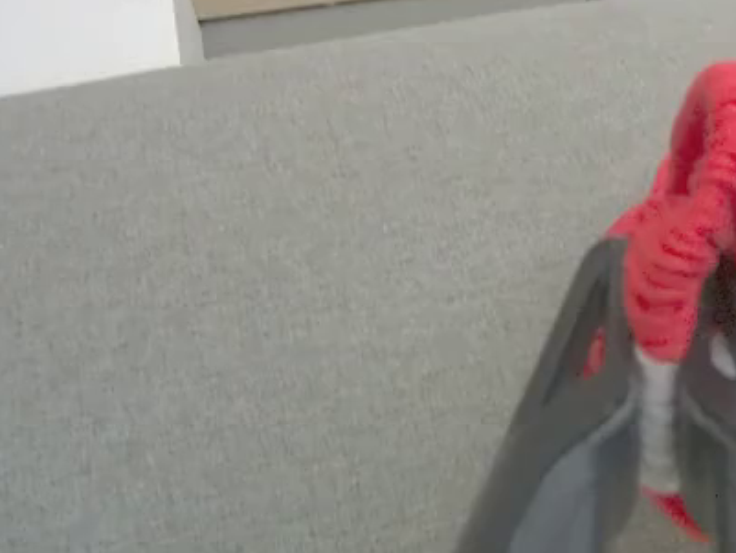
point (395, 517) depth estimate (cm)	28.5
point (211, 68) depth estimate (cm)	43.2
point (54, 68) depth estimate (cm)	74.0
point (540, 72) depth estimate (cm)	40.2
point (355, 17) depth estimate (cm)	97.0
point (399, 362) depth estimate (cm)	31.5
